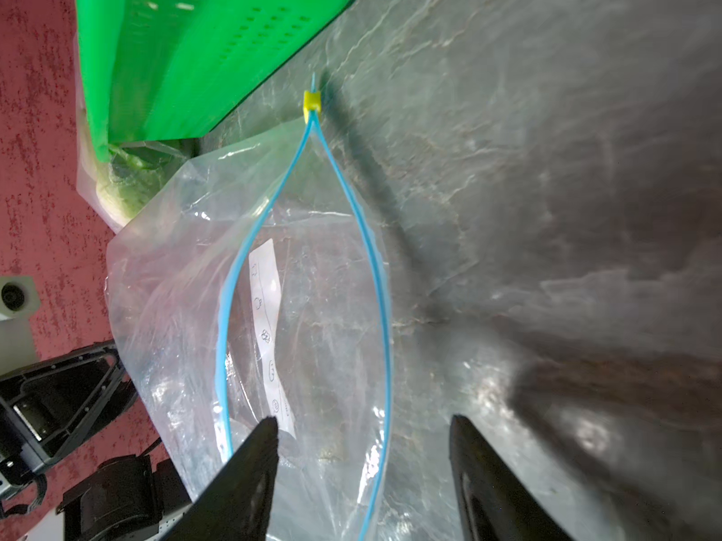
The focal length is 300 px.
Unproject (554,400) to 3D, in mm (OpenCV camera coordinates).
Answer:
(58, 36, 92)

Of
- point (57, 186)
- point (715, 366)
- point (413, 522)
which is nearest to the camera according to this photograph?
point (715, 366)

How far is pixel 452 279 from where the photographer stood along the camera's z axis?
0.115 meters

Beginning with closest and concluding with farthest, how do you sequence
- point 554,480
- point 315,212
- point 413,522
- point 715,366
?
point 715,366 < point 554,480 < point 413,522 < point 315,212

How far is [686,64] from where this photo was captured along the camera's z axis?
0.215 ft

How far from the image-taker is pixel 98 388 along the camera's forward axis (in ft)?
0.734

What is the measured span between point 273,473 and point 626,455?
0.097 metres

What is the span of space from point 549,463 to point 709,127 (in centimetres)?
9.0

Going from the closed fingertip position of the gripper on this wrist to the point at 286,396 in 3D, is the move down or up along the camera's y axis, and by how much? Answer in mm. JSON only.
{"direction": "down", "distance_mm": 41}

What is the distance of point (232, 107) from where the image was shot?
0.255 metres

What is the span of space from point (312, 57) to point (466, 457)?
0.629 feet

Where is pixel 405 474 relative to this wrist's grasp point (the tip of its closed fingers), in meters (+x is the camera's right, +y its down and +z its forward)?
(0.021, 0.040, 0.048)

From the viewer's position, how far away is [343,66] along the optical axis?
151 mm

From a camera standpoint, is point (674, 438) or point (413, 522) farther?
point (413, 522)

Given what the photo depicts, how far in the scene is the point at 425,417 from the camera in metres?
0.132

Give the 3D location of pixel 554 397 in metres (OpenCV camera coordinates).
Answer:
(0.058, 0.036, 0.092)

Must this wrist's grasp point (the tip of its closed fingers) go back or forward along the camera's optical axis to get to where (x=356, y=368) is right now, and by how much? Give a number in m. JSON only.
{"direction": "forward", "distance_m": 0.070}

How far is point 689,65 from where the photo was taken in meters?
0.065

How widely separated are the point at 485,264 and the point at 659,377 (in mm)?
50

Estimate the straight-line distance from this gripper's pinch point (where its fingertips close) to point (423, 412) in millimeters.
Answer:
46

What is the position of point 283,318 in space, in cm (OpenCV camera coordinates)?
(-5.9, 3.3, 23.0)

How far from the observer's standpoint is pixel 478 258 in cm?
10.7

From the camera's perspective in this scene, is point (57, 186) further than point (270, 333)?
Yes

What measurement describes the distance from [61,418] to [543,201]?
12.37 inches

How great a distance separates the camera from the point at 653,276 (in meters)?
0.073

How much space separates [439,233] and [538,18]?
0.215ft

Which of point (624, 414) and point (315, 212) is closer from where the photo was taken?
point (624, 414)
